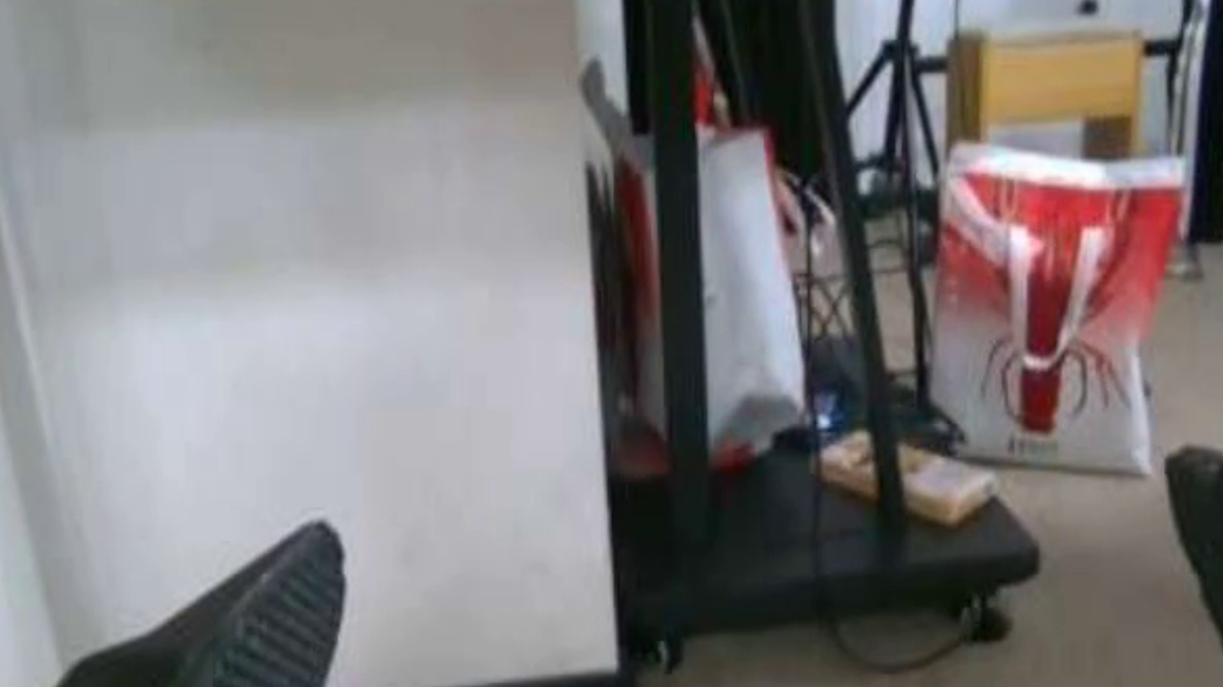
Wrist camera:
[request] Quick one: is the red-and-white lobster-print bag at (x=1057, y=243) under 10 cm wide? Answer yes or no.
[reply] no
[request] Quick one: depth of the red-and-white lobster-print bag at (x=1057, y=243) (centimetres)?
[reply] approx. 130.3 cm
